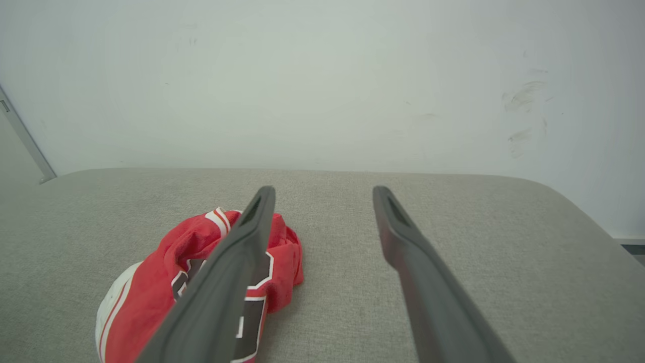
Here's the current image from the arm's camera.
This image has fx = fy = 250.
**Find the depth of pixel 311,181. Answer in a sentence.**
Pixel 311,181 has a depth from the camera of 18.0 in.

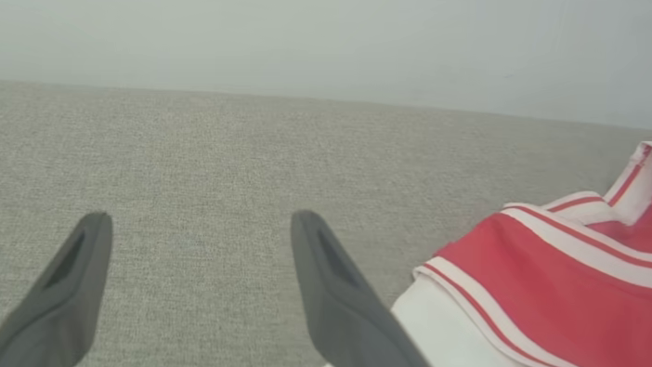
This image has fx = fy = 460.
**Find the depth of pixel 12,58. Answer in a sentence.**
Pixel 12,58 has a depth from the camera of 18.6 in.

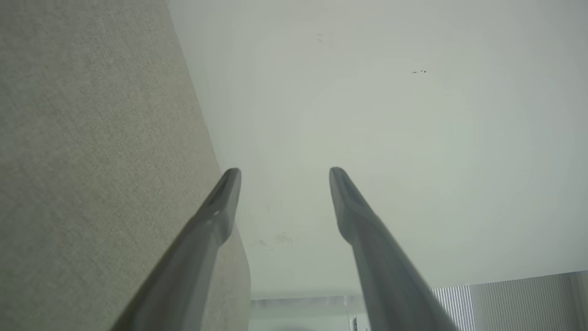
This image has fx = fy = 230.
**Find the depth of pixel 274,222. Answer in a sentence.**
Pixel 274,222 has a depth from the camera of 33.8 in.

